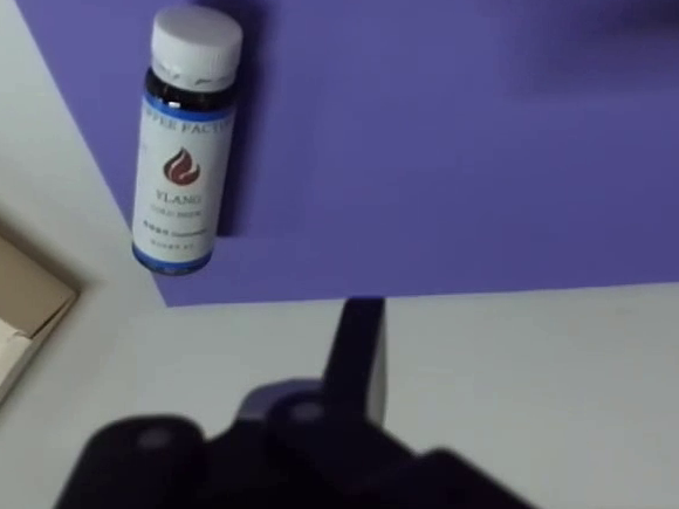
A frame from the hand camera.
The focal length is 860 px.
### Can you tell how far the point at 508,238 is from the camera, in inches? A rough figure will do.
The depth is 10 inches.

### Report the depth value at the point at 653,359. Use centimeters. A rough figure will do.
Estimated at 25 centimeters.

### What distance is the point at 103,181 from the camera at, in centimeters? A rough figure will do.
The camera is 29 centimeters from the point at 103,181.

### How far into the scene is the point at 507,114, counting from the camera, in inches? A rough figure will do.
Close to 9 inches.

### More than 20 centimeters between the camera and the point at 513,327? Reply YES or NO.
YES

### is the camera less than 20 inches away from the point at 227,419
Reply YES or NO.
YES

